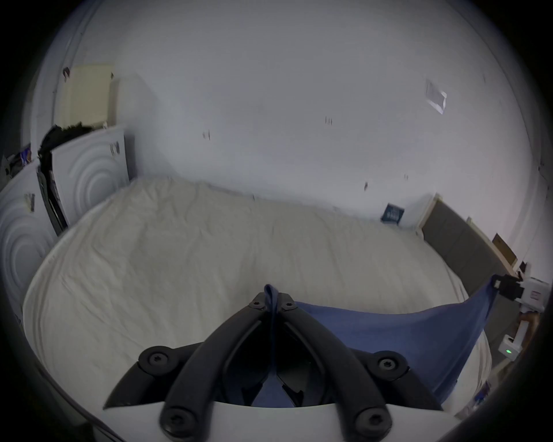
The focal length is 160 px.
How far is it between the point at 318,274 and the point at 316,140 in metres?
0.672

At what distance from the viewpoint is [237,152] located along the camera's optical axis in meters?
0.846

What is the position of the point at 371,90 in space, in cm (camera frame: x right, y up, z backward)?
(50.3, 70.1, -58.9)

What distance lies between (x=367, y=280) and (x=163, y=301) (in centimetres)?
60.7

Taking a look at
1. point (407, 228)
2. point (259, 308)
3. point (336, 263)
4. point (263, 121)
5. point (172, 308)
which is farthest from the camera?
point (407, 228)

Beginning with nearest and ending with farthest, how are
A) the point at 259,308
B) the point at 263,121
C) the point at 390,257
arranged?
the point at 259,308 < the point at 390,257 < the point at 263,121

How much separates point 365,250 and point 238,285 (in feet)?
1.764

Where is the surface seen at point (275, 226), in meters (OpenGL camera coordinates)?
(-0.005, -0.019, -0.654)

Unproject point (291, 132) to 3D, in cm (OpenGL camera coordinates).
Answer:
(7.4, 46.6, -77.2)

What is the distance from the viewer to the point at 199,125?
2.501 feet

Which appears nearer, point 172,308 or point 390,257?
point 172,308

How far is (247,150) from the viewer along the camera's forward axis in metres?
0.838

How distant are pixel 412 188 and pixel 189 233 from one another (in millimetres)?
1300

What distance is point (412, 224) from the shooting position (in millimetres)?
996

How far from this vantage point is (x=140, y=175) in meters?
0.931

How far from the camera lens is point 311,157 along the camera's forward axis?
83.5 cm

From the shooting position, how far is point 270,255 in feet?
1.669

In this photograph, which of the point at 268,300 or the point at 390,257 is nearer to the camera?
the point at 268,300

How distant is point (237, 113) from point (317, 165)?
522 mm

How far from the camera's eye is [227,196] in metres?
0.778

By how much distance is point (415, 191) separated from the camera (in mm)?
864

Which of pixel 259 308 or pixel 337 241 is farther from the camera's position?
pixel 337 241

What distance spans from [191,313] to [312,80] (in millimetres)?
1033
